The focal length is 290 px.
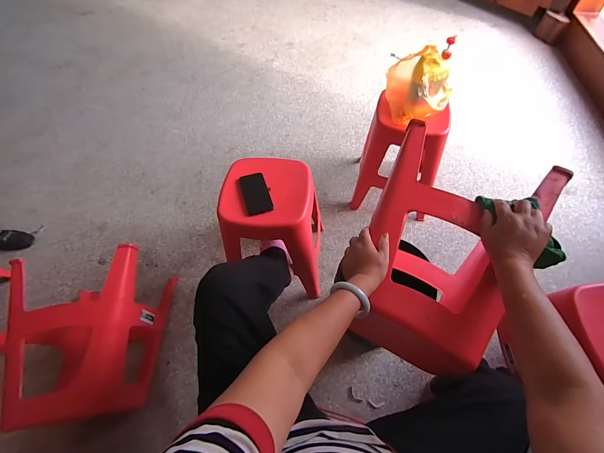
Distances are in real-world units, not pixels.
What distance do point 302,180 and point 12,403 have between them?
3.272ft

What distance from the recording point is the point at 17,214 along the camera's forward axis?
144.0 cm

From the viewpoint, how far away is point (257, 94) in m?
1.946

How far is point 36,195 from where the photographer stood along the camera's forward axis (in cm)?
148.9

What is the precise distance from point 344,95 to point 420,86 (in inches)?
41.35

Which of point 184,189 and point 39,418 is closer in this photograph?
point 39,418

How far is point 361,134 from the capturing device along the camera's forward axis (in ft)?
5.632

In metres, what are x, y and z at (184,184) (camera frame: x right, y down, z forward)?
(-0.609, -0.219, 1.566)

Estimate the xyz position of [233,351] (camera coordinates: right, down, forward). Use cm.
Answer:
(-12.2, 22.7, 53.4)

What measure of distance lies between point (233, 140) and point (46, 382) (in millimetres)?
1350

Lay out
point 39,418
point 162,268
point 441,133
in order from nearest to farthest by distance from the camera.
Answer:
point 39,418 < point 441,133 < point 162,268

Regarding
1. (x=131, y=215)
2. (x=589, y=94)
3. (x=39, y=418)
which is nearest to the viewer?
(x=39, y=418)

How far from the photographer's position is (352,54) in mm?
2233

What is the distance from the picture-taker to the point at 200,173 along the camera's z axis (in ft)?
5.287

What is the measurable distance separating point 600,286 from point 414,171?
0.569 meters

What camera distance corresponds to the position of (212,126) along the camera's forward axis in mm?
1794

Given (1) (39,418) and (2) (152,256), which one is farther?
(2) (152,256)

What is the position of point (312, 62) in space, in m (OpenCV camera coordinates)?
(0.081, -1.226, 2.181)

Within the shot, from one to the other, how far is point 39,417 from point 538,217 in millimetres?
1280

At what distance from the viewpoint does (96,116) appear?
182.0 centimetres

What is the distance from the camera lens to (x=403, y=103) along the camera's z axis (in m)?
1.051

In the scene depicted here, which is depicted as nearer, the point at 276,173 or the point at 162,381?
the point at 276,173

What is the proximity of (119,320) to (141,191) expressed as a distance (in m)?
0.838
